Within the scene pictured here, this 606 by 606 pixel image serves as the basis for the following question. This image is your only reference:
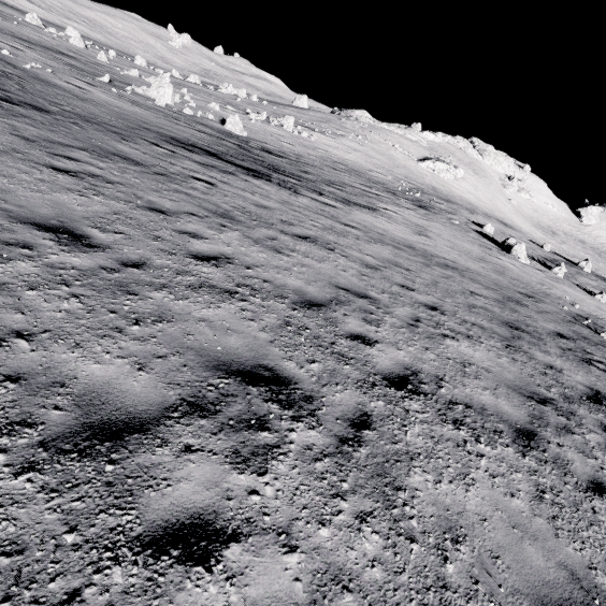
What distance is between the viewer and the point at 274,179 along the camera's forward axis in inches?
637

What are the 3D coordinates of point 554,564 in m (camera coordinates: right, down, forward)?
(2.63, 2.72, 3.56)

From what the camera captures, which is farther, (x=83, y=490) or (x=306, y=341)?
(x=306, y=341)

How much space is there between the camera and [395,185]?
35.7m

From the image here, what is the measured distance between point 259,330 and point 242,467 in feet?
7.39

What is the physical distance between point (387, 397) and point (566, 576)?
252cm

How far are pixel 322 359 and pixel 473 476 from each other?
7.88ft

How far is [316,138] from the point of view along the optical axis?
41531 millimetres

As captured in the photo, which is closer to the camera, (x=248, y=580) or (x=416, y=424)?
(x=248, y=580)

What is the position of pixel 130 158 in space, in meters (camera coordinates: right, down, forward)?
(-5.14, -4.34, 10.35)

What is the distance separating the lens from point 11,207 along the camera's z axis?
5.56m

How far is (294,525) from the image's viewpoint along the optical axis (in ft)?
9.66

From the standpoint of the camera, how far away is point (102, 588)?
2205 mm

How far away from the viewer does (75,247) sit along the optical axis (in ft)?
17.3

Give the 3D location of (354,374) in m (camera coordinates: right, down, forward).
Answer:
(0.77, 1.05, 5.11)

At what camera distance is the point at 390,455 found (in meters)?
4.02

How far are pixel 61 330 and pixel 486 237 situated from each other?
32.0 metres

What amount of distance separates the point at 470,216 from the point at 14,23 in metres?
47.4

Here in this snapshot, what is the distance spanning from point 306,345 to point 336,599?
312 centimetres

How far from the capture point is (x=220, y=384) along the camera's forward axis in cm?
399

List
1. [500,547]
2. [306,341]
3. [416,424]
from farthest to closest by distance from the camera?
[306,341] > [416,424] > [500,547]

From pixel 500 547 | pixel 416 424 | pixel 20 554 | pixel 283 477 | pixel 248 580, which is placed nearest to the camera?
pixel 20 554

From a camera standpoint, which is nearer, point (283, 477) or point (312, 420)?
point (283, 477)
